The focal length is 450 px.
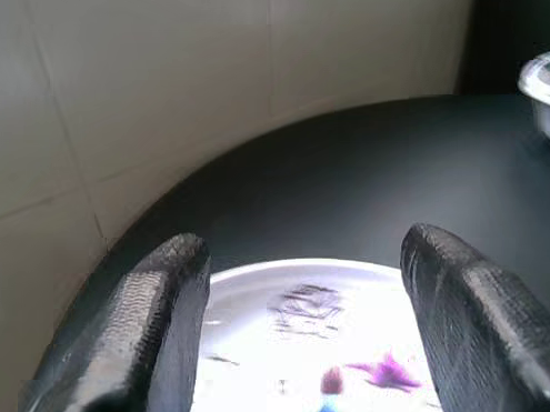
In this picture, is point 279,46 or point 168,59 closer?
point 168,59

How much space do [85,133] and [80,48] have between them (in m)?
0.065

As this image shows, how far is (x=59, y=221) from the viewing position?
1.229 ft

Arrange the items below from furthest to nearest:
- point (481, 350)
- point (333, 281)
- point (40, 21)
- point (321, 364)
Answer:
point (40, 21), point (333, 281), point (321, 364), point (481, 350)

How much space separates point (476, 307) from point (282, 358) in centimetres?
16.0

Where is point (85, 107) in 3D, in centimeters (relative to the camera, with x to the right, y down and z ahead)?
(-14.8, -7.7, 34.9)

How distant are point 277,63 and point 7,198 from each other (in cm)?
27.7

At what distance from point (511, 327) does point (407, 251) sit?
40 millimetres

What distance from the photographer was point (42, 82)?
32.2 centimetres

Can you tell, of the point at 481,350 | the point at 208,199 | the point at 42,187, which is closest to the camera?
the point at 481,350

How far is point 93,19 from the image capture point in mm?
327

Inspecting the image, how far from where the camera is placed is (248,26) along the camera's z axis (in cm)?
42.0

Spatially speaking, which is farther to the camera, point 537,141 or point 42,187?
point 537,141

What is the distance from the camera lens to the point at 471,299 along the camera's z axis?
6.9 cm

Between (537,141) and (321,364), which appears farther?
(537,141)

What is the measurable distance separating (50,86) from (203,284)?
0.962 ft

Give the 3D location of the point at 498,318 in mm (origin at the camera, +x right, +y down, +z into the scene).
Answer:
(32, 16, 64)

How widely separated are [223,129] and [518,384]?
41.1 centimetres

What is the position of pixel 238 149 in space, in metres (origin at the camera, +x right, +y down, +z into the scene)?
(-0.039, -0.060, 0.476)

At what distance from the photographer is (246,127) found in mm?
465

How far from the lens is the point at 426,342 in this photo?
89 millimetres

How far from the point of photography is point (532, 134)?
481 millimetres

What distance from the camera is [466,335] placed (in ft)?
0.229
